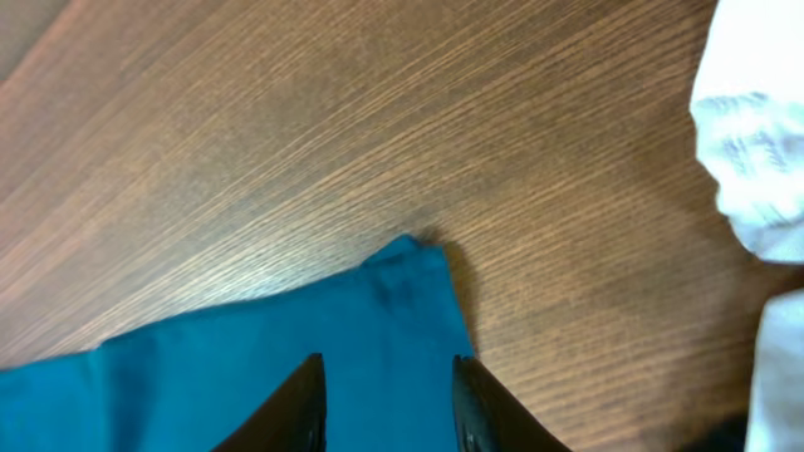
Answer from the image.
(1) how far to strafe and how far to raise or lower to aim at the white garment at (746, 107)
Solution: 10.5cm to the right; 5.3cm up
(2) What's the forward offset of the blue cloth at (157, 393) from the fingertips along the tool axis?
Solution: about 10.3cm
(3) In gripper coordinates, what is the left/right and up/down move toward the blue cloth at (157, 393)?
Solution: 14.3cm to the left; 11.9cm down
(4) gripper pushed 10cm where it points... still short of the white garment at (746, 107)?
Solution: no
